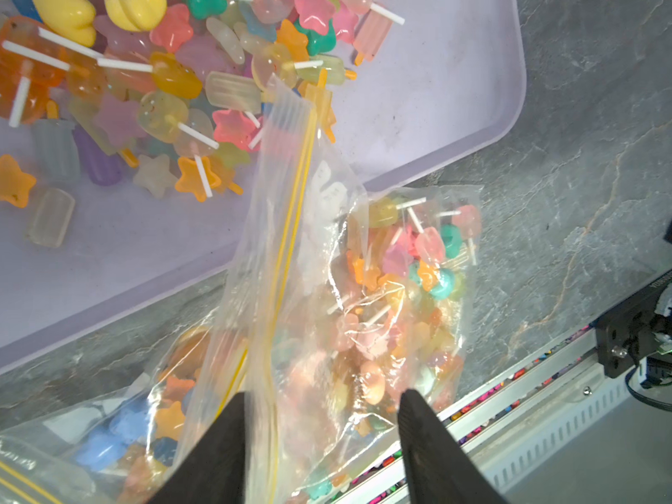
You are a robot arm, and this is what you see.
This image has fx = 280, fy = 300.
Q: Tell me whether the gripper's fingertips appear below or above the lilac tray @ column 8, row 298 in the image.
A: below
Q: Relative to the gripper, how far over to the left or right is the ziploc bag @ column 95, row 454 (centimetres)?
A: left: 12.5 centimetres
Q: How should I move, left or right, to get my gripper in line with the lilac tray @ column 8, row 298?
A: left
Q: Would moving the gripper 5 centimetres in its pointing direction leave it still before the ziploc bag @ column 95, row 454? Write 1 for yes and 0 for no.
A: 0
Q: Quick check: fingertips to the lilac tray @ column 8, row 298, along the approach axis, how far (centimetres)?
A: 5.4 centimetres
